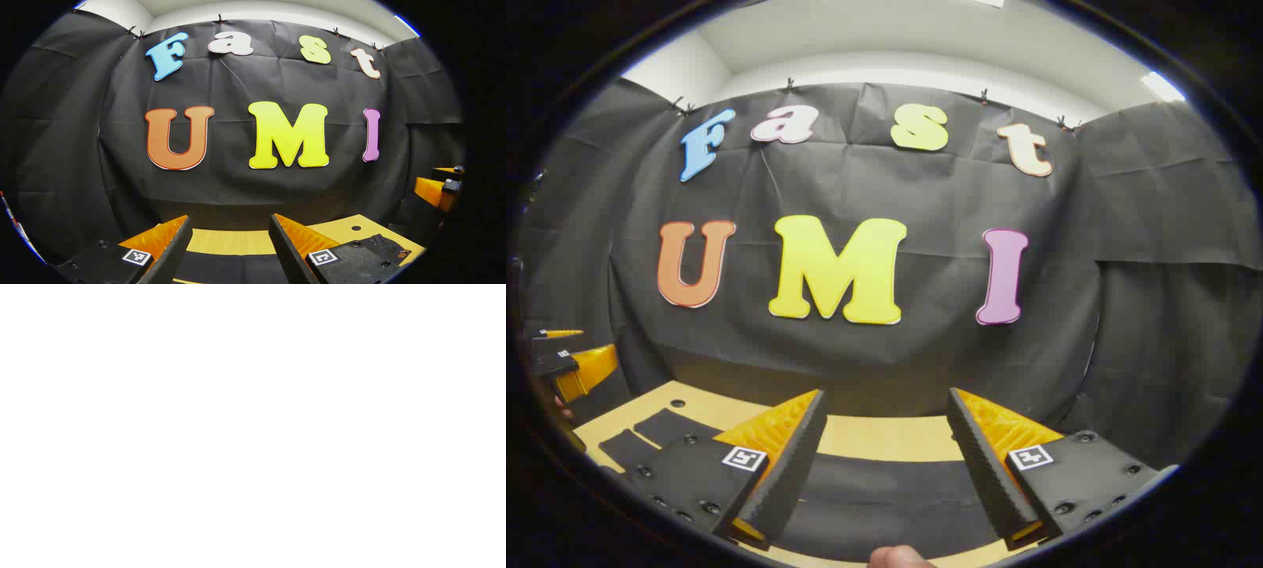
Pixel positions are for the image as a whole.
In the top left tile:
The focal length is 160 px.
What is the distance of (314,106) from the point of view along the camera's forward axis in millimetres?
660

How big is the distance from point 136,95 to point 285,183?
2.707 feet

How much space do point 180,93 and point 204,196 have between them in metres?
0.510

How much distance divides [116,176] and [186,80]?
2.076 feet

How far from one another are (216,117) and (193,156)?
19.9 centimetres

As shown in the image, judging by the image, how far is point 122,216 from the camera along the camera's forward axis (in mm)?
529

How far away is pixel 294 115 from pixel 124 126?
76.4cm

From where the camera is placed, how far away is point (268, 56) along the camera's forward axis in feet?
2.237

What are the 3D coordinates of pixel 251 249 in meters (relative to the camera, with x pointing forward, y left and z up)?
(0.451, -0.009, -0.435)

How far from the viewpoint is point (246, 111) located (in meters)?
0.631

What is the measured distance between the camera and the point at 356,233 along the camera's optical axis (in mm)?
493

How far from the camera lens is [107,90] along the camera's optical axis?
1.802ft

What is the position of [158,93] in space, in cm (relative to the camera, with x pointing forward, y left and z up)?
(60.8, 42.3, 26.9)

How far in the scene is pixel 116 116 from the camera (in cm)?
55.0

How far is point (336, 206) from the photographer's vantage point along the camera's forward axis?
64.7 cm

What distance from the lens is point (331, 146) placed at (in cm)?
66.0

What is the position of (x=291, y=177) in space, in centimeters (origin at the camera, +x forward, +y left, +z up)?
(62.3, -16.1, -16.0)

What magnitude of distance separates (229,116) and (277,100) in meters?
0.212
